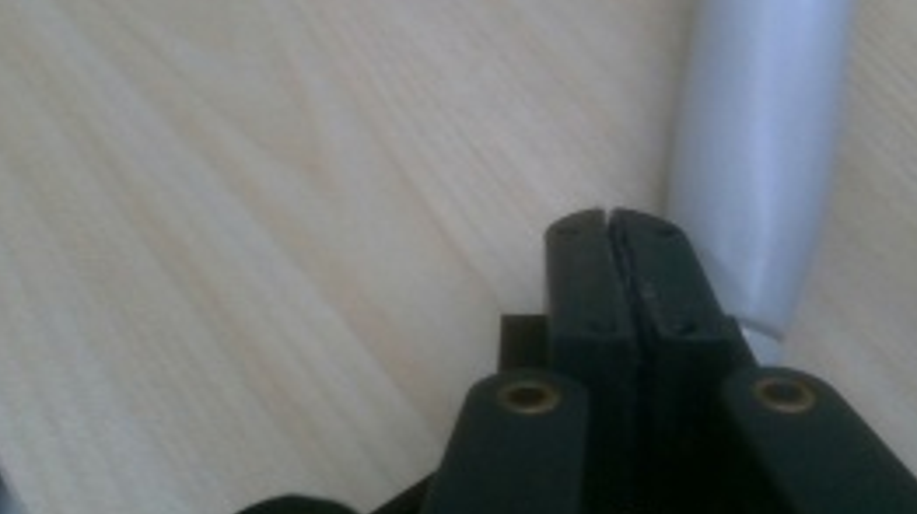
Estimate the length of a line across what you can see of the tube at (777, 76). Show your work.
Physical size: about 2.6 cm
Edges: (690, 65), (839, 85)
Size in pixels = sqrt((839 - 690)^2 + (85 - 65)^2) = 150 px
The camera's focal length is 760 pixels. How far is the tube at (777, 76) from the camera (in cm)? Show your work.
Depth = focal length * physical size / size in pixels = 760 * 2.6 / 150 = 13.2 cm
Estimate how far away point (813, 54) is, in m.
0.129
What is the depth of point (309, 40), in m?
0.138
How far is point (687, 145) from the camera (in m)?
0.130
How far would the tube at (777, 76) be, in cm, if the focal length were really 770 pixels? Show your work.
Depth = focal length * physical size / size in pixels = 770 * 2.6 / 150 = 13.3 cm
